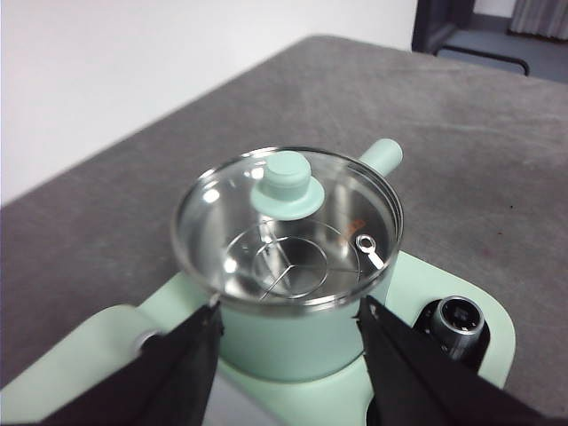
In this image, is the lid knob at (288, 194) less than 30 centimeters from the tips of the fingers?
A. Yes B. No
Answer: A.
